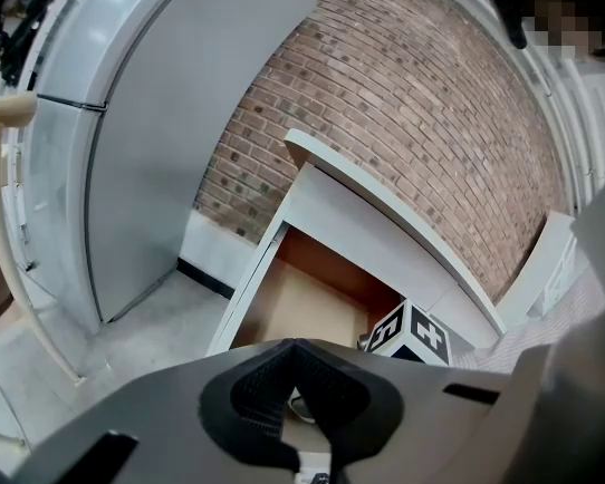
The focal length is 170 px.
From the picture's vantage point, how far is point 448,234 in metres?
0.774

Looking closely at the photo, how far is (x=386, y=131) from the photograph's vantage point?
639mm

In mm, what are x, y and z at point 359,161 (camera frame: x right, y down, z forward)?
(247, -350, 685)

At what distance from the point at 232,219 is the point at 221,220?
5.9 centimetres

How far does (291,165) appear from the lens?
69.5cm

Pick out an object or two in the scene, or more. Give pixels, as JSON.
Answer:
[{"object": "brick wall", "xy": [415, 97]}]

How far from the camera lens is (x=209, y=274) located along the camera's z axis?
819mm

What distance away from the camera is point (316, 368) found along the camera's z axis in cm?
7.5

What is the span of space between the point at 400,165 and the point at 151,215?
0.994 m

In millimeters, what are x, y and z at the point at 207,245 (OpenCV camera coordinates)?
(-482, 13, 781)

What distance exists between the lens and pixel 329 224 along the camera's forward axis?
216 mm

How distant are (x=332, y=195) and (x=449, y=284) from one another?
0.253 metres

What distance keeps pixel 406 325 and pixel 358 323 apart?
0.853ft

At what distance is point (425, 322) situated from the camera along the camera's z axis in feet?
0.426

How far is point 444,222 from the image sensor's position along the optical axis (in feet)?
2.478

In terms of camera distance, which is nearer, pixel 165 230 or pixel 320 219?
pixel 320 219

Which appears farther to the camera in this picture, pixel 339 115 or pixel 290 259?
pixel 339 115

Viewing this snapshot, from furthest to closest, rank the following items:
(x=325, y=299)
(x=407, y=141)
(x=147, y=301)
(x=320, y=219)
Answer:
(x=407, y=141) → (x=147, y=301) → (x=325, y=299) → (x=320, y=219)
